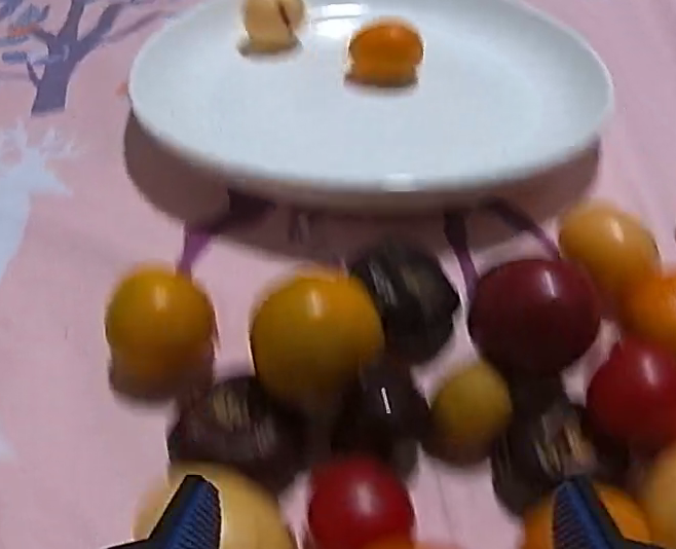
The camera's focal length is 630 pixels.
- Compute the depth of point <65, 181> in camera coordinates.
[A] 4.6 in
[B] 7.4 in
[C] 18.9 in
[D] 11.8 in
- D
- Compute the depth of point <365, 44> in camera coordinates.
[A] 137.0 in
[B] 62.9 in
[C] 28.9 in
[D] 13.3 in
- D
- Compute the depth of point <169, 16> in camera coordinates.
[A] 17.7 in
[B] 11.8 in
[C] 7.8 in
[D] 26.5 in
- A
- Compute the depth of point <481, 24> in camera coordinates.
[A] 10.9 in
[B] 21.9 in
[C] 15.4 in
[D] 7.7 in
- C
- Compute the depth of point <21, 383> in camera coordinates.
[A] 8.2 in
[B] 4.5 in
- A
